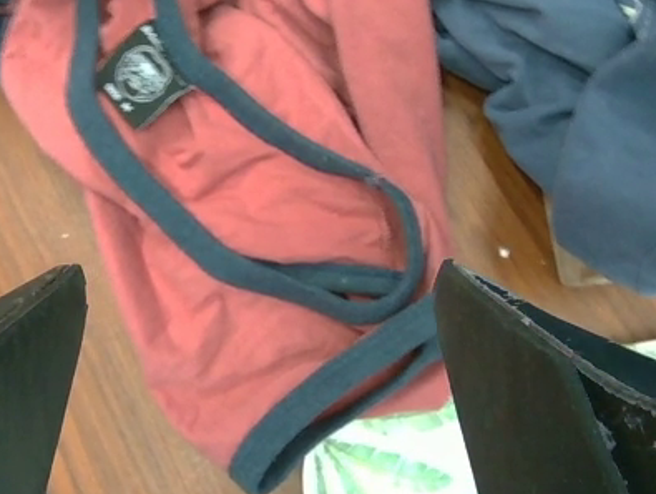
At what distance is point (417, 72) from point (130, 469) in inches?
10.28

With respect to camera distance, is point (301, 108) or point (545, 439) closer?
point (545, 439)

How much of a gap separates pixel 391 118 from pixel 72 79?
0.160 metres

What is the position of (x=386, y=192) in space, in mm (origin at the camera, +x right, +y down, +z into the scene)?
(27, -27, 316)

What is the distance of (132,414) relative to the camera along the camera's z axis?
0.359m

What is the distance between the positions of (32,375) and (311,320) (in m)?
0.216

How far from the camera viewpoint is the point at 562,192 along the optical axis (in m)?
0.278

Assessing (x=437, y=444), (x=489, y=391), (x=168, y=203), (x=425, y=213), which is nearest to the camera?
(x=489, y=391)

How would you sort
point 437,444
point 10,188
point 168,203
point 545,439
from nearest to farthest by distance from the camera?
point 545,439 < point 168,203 < point 437,444 < point 10,188

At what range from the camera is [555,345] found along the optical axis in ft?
0.323

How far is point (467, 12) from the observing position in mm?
332

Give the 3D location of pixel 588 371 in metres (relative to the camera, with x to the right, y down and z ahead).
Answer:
(0.034, 0.016, 0.089)

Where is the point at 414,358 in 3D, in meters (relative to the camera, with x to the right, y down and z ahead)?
(0.039, 0.051, 0.314)

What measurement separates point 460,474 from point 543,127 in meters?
0.180

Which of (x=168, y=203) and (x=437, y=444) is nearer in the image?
(x=168, y=203)

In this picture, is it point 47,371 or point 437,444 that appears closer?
point 47,371

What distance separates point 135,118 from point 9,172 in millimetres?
137

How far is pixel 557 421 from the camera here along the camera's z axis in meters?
0.092

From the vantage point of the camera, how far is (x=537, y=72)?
327 mm

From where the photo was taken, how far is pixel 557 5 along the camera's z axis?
0.309m

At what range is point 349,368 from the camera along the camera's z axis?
0.304 m

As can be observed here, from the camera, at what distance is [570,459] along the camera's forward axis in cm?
8.9

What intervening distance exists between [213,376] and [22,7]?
21.3 cm
